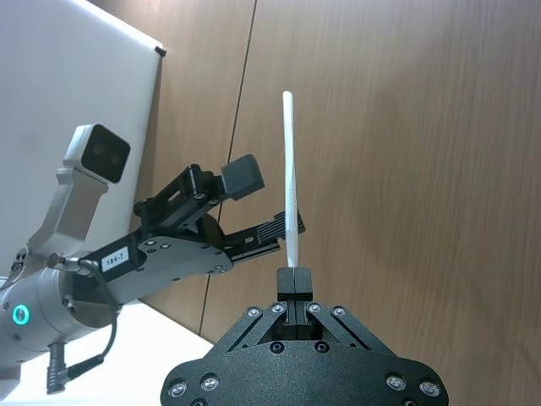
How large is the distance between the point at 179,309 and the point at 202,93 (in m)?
0.532

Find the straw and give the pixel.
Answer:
(289, 168)

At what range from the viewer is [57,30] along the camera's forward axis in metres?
0.750

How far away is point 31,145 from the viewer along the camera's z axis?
75.2 centimetres

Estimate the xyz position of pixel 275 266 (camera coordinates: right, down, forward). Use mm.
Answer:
(10, 116, 611)

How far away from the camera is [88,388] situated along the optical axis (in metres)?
0.497

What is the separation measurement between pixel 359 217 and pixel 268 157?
9.04 inches

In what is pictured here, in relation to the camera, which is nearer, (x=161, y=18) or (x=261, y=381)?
(x=261, y=381)

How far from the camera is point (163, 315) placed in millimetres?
826

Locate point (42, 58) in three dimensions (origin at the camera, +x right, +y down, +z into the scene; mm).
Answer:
(-510, -321, 739)

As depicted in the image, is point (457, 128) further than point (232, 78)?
No

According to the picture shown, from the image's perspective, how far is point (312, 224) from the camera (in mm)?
569

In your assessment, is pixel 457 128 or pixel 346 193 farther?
pixel 346 193

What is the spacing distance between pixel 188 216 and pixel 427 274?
34.1 centimetres

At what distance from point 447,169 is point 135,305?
78.4cm

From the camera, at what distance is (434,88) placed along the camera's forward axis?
45.8cm

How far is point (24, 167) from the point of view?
748 mm

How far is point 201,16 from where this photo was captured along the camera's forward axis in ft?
2.853
